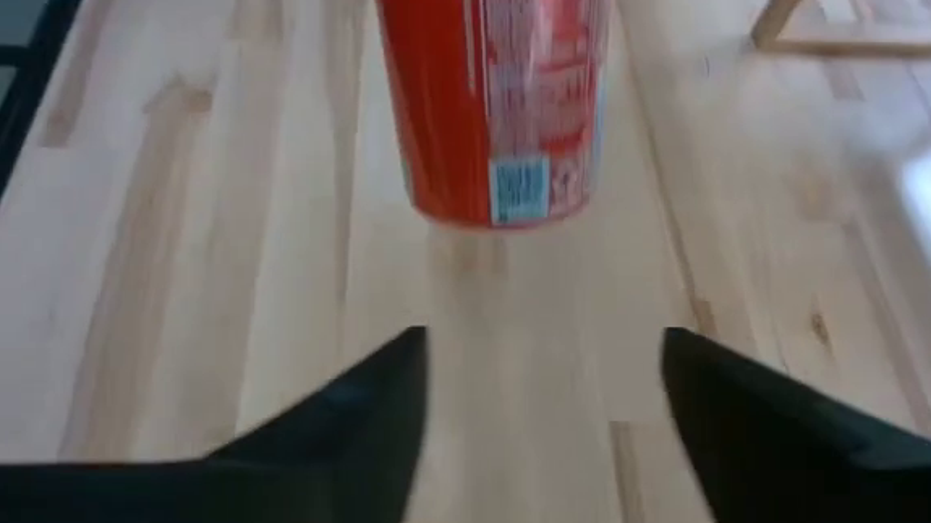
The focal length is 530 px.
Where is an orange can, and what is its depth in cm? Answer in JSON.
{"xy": [493, 39], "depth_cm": 12.8}
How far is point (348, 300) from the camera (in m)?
0.27
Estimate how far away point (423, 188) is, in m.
0.17
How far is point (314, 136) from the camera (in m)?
0.32
